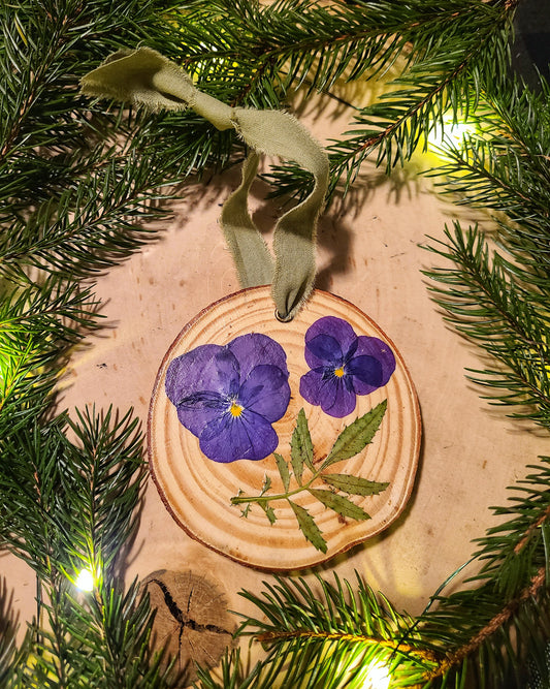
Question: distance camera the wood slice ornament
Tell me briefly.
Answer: It's roughly 0.269 m from the lens.

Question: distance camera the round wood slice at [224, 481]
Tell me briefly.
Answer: It's roughly 0.265 m from the lens.

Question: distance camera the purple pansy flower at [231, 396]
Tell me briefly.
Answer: It's roughly 0.270 m from the lens.

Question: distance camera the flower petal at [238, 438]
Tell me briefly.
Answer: It's roughly 0.267 m from the lens.

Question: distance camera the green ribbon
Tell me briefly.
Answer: It's roughly 0.251 m from the lens.

